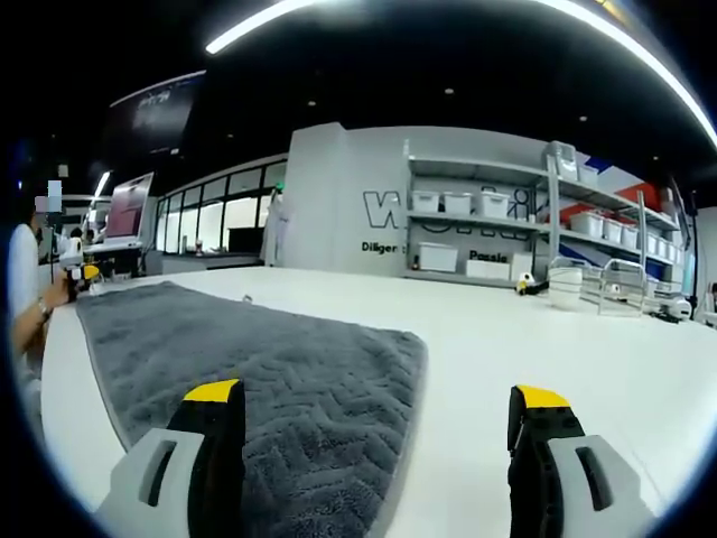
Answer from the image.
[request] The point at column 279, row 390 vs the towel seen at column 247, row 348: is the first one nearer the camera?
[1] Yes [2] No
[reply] 1
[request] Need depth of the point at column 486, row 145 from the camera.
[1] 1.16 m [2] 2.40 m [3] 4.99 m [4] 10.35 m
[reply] 2
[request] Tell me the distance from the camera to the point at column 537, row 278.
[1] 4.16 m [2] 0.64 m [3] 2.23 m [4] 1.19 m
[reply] 3
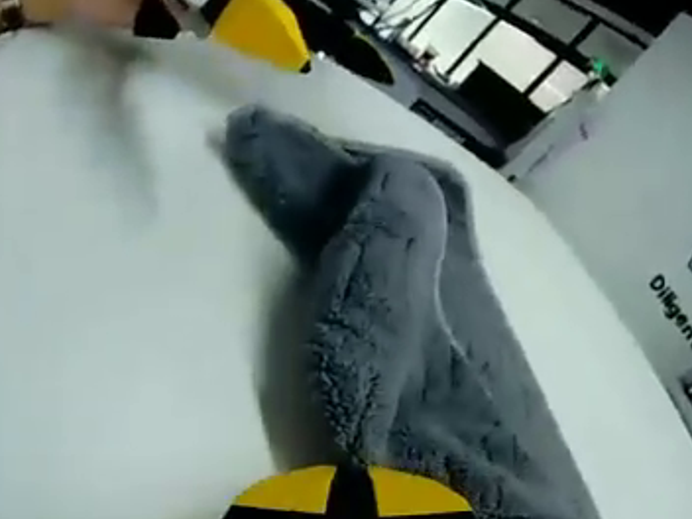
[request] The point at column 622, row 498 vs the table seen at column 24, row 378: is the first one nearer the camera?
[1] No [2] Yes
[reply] 1
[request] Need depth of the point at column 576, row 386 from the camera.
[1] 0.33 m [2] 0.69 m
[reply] 1
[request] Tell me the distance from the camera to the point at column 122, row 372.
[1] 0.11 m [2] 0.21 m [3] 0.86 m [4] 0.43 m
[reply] 1
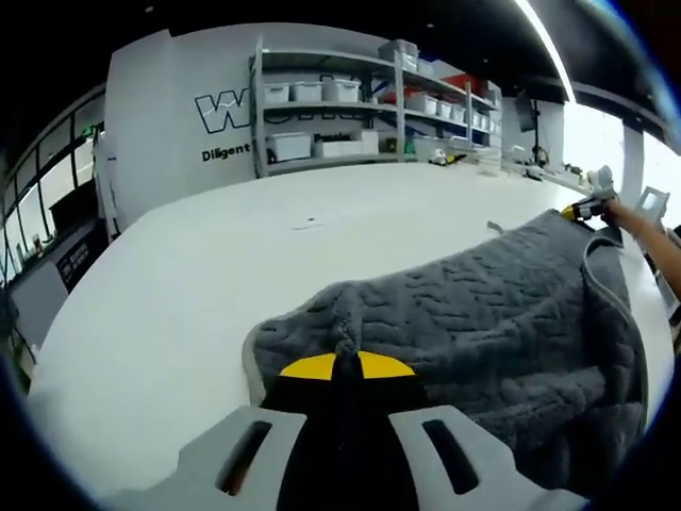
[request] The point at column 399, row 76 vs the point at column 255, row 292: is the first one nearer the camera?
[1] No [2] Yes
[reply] 1
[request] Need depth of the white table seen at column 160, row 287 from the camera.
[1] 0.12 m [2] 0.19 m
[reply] 2
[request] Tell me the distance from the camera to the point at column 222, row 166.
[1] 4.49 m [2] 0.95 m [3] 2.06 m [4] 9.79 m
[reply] 3
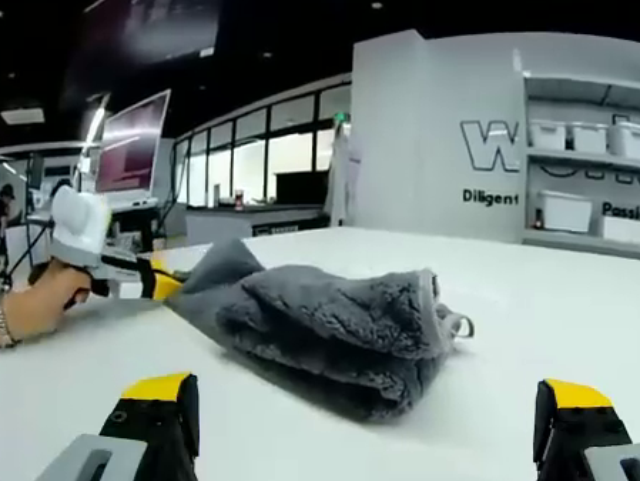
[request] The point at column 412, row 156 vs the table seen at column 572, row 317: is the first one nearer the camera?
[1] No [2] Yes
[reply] 1
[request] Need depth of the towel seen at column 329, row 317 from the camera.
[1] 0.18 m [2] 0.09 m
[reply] 1
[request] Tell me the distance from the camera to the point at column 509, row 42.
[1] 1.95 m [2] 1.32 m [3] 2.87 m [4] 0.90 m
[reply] 1
